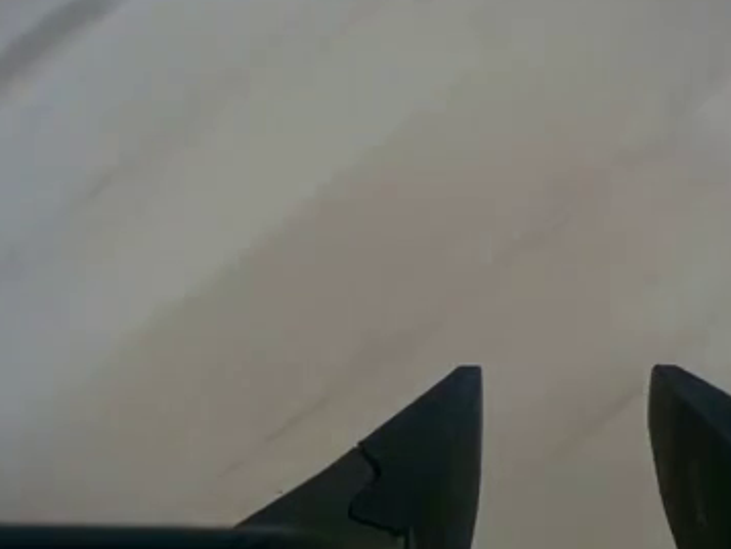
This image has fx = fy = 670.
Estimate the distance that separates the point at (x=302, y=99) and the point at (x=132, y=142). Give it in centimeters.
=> around 5.5 centimeters
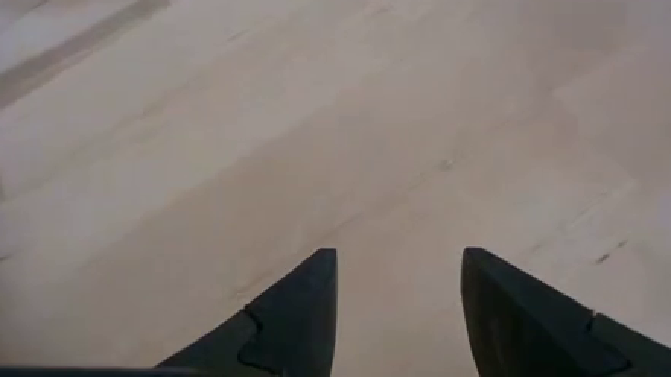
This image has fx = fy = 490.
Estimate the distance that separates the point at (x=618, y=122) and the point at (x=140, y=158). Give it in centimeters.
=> around 19.1 centimeters
